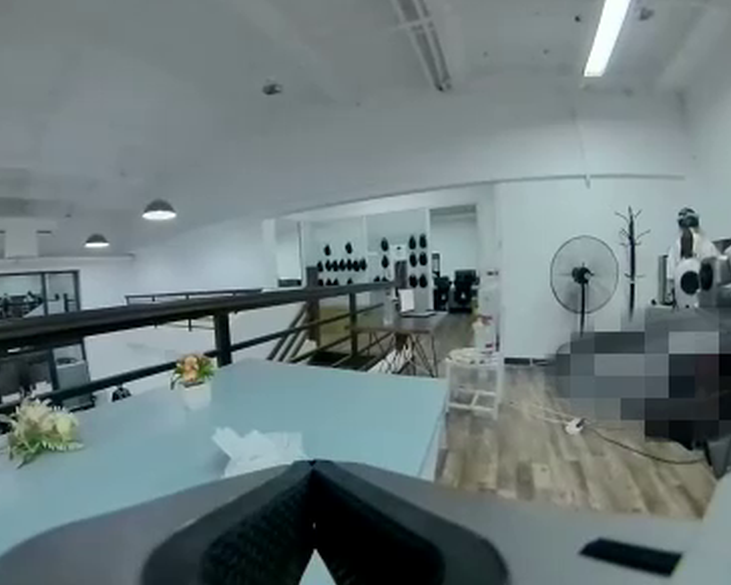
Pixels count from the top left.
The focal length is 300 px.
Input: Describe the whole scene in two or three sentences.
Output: This is an upper floor of a bright, white-walled indoor space with a dark railing along its left side and a wood-look floor. In front is a table with two small flower arrangements and some crumpled white material on it. Further back are a standing fan, a coat rack, another table and a wall with rows of dark objects, and part of the right side is pixelated.
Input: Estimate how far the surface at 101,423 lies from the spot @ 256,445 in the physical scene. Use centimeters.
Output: 45.6 centimeters
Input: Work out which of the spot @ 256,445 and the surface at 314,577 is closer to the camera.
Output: The surface at 314,577
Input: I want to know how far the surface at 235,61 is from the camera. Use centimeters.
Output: 257.7 centimeters
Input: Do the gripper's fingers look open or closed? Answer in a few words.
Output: They look closed.
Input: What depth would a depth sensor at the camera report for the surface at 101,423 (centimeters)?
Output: 49.4 centimeters
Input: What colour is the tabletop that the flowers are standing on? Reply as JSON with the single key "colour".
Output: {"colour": "light blue"}
